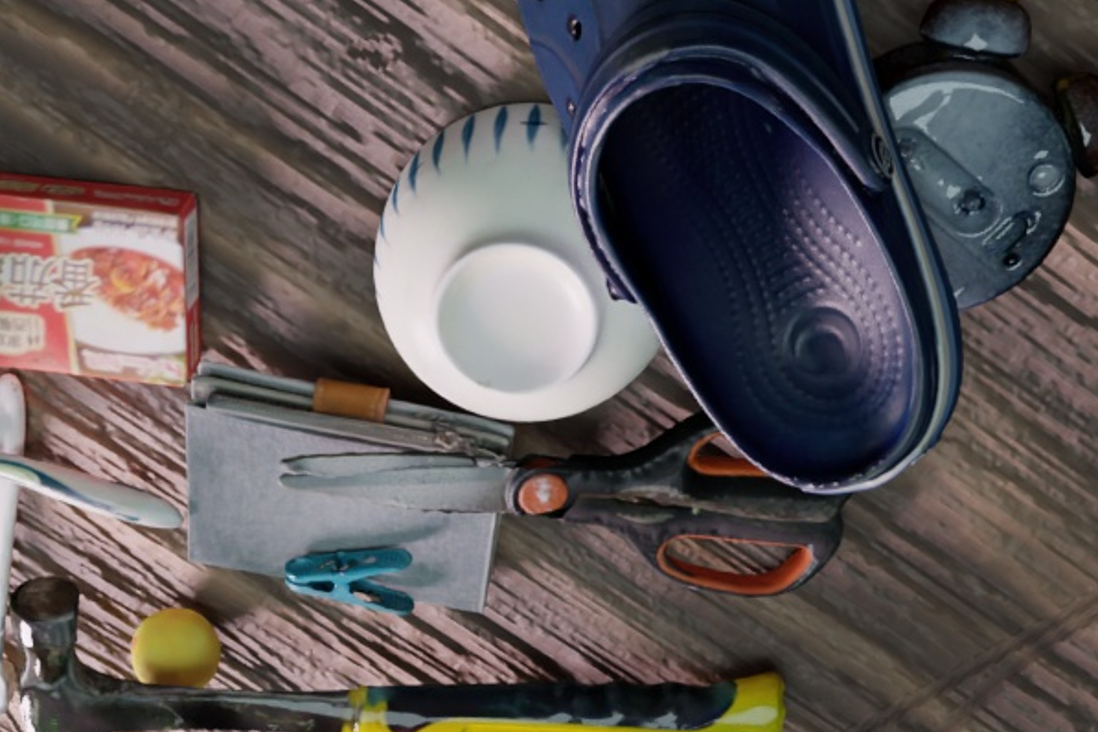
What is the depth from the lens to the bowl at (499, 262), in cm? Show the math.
Edge pixels: (439, 130), (571, 416)
Real size across the view ≈ 11.4 cm
Size in the image = sqrt((571 - 439)^2 + (416 - 130)^2) = 315 px
Focal length ≈ 1690 px
Distance from the camera = focal length * real size / size in the image = 1690 * 11.4 / 315 = 61.2 cm
